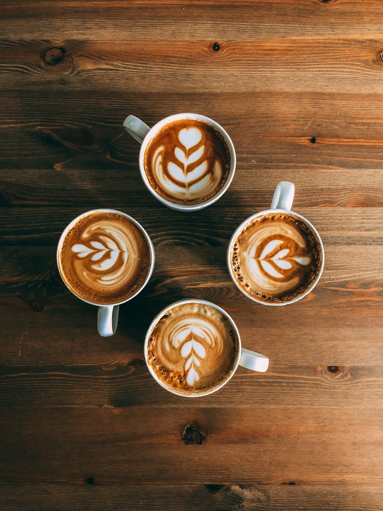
Before the grasp: does the cappuccino in mug at (x=184, y=160) fit within a 20 centimeters grip aperture? True or false?

true

How far does the light-colored foam mug at (x=111, y=309) extend at its longest, in cm? Digits only.

11.9

How wide does the coffee drink at (x=275, y=257) measure, in cm? Digits only.

8.6

I'm curious how wide the light-colored foam mug at (x=111, y=309) is. Use cm. Digits only.

8.3

To pick up the mug rim at (x=108, y=211), how wide is it across, in cm? Digits only.

8.9

